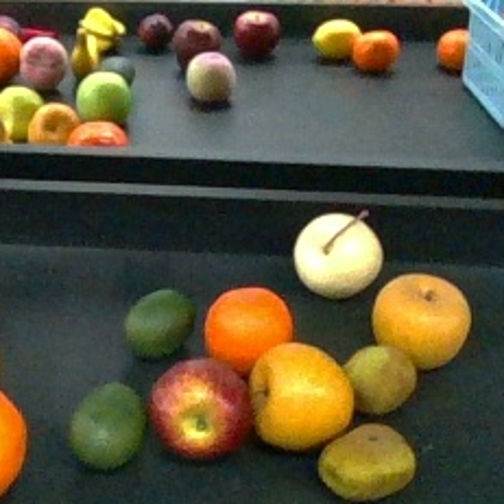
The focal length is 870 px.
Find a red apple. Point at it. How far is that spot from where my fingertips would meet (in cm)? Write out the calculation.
Where the fingertips would meet: at (193, 476), depth ≈ 10.0 cm
Red apple: at (199, 400), depth ≈ 68.7 cm
Ahead = object depth - fingertip depth = 68.7 - 10.0 = 58.7 cm
Right of the fingertips ≈ 5.1 cm
Down from the fingertips ≈ 7.2 cm
Distance = sqrt(ahead^2 + right^2 + down^2) = sqrt(58.7^2 + 5.1^2 + 7.2^2) = 59.4 cm
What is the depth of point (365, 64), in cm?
191.6
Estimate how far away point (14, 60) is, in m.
1.752
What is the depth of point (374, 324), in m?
0.860
